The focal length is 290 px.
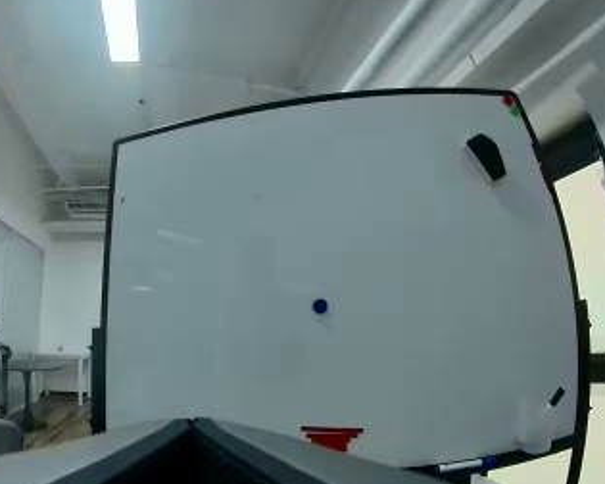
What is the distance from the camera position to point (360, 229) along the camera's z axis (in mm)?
677

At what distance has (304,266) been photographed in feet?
2.15

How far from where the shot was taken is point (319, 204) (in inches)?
27.23

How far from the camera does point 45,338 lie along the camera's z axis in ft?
9.49

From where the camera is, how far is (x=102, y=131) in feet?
8.87

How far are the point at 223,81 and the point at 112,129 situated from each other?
1422 millimetres

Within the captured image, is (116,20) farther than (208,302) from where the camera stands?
Yes

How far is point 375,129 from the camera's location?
0.74 m

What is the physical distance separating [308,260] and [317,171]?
0.701ft

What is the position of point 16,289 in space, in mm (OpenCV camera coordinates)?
(-3490, 527, 2389)

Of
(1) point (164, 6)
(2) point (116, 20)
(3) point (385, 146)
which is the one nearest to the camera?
(3) point (385, 146)

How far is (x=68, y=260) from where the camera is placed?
347.1 centimetres

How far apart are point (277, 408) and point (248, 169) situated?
561 mm

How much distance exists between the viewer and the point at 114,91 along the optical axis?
229.8cm

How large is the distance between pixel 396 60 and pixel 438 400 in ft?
3.61

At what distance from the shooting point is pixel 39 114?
216.2 cm

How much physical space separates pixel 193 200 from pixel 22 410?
3.91 m

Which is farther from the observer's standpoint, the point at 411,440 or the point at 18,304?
the point at 18,304

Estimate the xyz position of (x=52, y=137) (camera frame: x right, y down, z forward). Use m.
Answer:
(-2.818, -1.390, 2.515)

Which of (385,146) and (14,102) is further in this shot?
(14,102)

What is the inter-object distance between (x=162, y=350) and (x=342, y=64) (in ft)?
7.06

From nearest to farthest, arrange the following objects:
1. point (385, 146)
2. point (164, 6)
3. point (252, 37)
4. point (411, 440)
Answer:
point (411, 440) < point (385, 146) < point (164, 6) < point (252, 37)

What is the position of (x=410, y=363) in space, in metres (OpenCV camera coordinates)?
(0.237, 0.245, 0.604)
